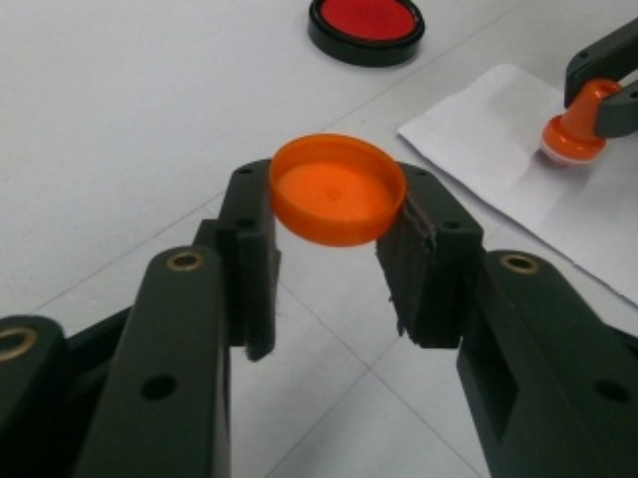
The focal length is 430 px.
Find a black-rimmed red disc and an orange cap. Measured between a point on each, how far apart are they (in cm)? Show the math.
Black-rimmed red disc: at (367, 32), depth ≈ 24.3 cm
Orange cap: at (573, 144), depth ≈ 19.5 cm
Gap in the image plane ≈ 11.3 cm
Depth gap = 24.3 − 19.5 = 4.8 cm
Distance = √(gap in the image plane² + depth gap²) = √(11.3² + 4.8²) = 12.3 cm
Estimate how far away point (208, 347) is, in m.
0.060
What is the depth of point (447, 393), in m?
0.147
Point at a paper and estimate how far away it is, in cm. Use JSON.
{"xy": [627, 212], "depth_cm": 20.0}
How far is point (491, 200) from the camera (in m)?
0.196
